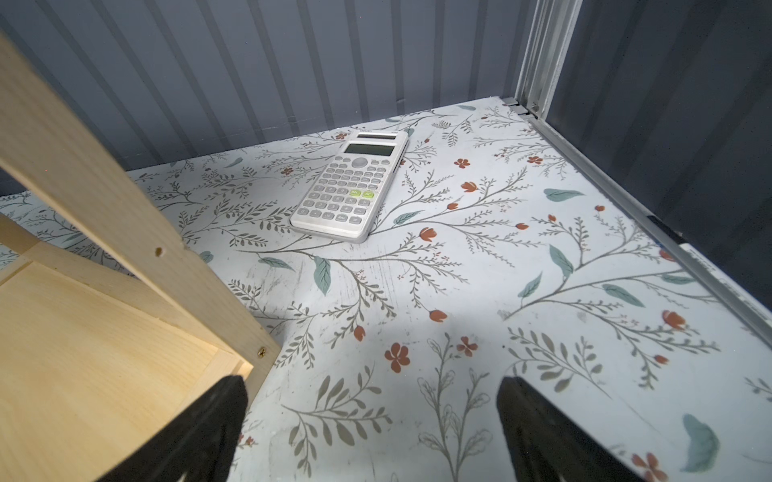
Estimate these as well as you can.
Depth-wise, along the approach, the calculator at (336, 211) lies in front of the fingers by 7.2 inches.
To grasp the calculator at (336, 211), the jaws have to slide left.
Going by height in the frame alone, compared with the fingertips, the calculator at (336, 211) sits higher.
